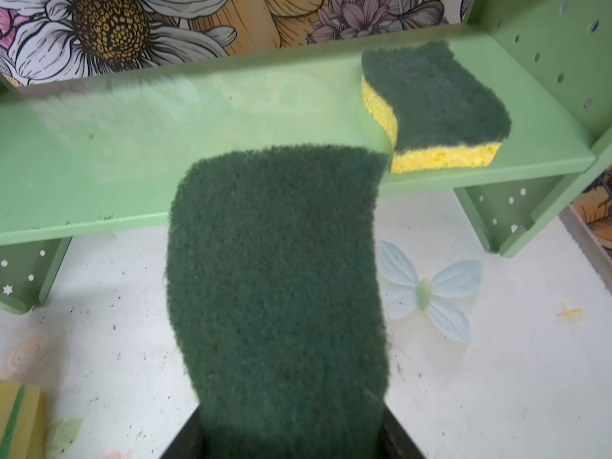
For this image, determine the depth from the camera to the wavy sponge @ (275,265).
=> 0.071 m
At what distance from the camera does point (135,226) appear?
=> 0.178 m
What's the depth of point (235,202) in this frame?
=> 0.077 m
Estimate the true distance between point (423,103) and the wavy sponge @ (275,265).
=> 0.165 m
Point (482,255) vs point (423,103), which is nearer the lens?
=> point (423,103)
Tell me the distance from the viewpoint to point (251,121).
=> 0.226 m
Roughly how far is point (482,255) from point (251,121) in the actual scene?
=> 0.261 m
